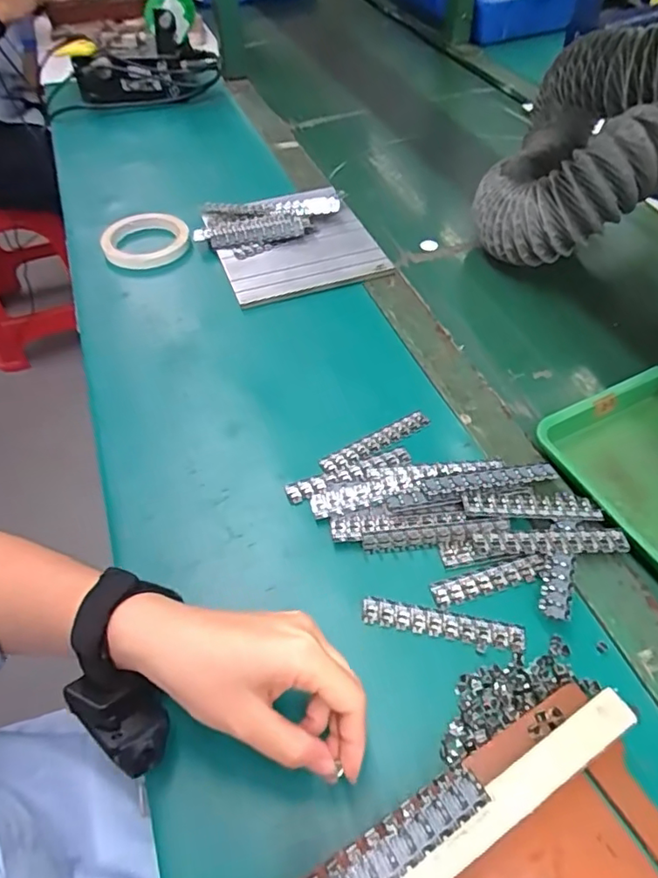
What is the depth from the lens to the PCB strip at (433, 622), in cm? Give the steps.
Opposite edges: (361, 610), (525, 642)
Real span across the view ≈ 11.3 cm
Span in the image = √((525 - 361)² + (642 - 610)²) = 167 px
Focal length ≈ 560 px
Depth = focal length · real span / span in the image = 560 · 11.3 / 167 = 37.9 cm
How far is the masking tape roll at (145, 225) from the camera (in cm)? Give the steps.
Opposite edges: (101, 249), (189, 234)
Real span across the view ≈ 10.8 cm
Span in the image = √((189 - 101)² + (249 - 234)²) = 89 px
Depth = focal length · real span / span in the image = 560 · 10.8 / 89 = 68.0 cm
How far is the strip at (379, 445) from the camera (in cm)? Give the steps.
Opposite edges: (321, 470), (426, 417)
Real span across the view ≈ 10.1 cm
Span in the image = √((426 - 321)² + (470 - 417)²) = 118 px
Depth = focal length · real span / span in the image = 560 · 10.1 / 118 = 47.9 cm
